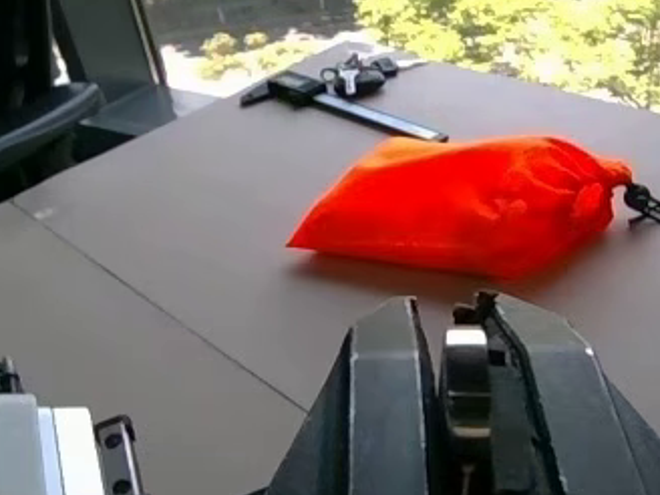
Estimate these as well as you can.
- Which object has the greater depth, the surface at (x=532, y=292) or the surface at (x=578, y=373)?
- The farther one is the surface at (x=532, y=292).
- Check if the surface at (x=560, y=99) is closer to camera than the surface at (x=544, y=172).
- no
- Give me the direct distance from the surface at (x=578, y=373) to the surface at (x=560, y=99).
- 61cm or so.
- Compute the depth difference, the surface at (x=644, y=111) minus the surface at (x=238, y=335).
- It's 12cm farther away.
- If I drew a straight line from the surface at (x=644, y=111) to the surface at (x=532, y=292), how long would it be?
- Somewhere around 23cm.
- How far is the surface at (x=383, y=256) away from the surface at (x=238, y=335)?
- About 10cm.
